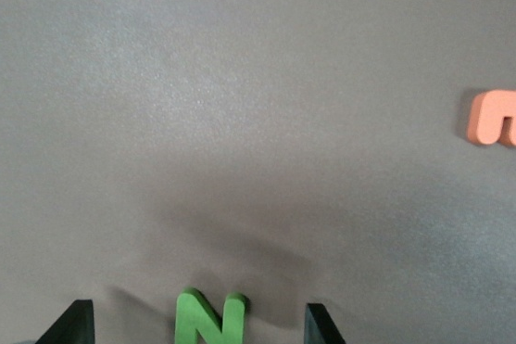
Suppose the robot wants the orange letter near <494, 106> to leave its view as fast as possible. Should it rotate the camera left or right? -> left
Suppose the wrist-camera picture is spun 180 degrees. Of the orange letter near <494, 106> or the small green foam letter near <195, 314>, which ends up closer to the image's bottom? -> the orange letter
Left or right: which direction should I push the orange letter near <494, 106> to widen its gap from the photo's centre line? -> right
